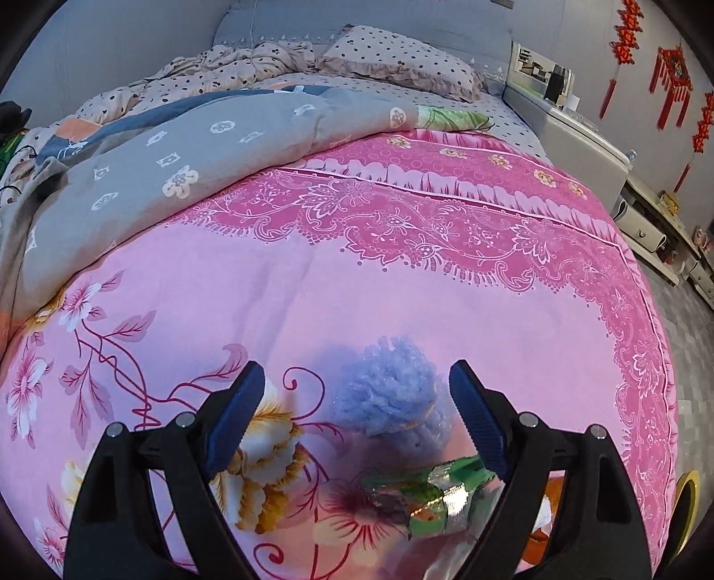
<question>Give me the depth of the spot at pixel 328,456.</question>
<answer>roughly 5.3 inches</answer>
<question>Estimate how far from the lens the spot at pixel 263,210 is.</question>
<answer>roughly 10.4 inches</answer>
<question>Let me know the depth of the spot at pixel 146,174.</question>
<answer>roughly 10.2 inches</answer>
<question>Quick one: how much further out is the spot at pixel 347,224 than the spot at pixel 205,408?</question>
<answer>roughly 7.1 inches</answer>
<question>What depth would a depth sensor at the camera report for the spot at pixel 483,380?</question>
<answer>roughly 6.7 inches</answer>
